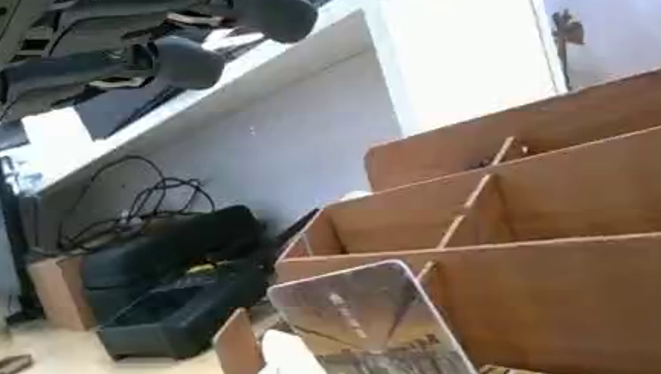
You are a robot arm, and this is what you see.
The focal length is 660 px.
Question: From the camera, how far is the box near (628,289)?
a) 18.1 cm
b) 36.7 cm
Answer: a

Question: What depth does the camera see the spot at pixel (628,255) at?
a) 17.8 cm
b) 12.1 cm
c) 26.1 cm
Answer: a

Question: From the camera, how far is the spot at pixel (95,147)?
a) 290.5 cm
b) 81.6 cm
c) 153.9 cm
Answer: b

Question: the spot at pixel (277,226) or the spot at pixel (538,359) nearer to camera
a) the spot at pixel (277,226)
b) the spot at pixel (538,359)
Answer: b

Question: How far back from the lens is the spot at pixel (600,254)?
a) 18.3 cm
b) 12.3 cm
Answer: a

